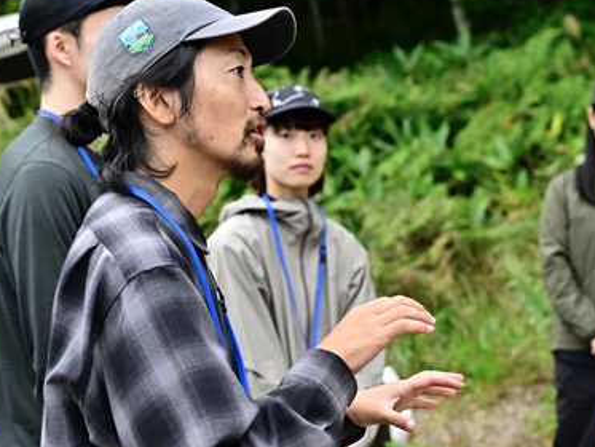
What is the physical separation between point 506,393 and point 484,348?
48 cm

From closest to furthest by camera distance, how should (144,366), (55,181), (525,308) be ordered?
(144,366) → (55,181) → (525,308)

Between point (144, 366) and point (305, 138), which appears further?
point (305, 138)

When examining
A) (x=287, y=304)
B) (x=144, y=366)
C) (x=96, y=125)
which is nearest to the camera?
(x=144, y=366)

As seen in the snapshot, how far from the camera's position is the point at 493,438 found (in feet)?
26.7

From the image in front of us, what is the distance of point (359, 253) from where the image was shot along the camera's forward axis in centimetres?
495

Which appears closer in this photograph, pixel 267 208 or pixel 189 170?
pixel 189 170

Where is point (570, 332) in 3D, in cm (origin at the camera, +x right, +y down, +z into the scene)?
(114, 46, 609)

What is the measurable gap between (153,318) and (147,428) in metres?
0.17

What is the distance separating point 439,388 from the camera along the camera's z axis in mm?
2581

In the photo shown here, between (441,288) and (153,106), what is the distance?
7832 mm

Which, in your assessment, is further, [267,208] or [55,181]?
[267,208]

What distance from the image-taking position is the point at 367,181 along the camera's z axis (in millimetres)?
12019

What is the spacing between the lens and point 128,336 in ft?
7.55

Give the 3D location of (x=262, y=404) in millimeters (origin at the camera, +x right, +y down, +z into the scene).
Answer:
(-56, 289, 2333)

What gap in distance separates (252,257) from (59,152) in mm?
1254

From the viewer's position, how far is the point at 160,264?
92.1 inches

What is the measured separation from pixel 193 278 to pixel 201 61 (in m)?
0.39

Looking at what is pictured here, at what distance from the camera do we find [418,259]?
10.6 m

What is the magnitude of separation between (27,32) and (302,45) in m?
17.3

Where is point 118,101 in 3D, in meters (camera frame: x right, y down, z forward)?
(-0.31, -0.21, 2.53)

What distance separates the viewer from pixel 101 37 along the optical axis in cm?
260

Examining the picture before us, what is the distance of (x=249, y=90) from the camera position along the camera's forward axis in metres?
2.59
